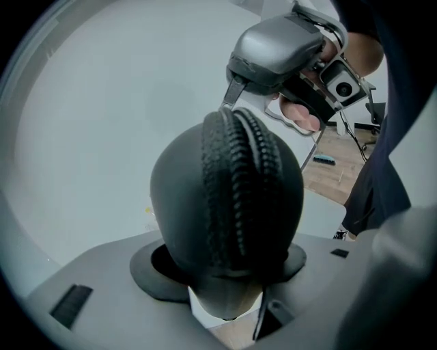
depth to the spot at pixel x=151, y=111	16.8 in
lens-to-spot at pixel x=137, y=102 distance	15.1 in
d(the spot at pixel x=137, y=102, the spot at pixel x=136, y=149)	9.9 in
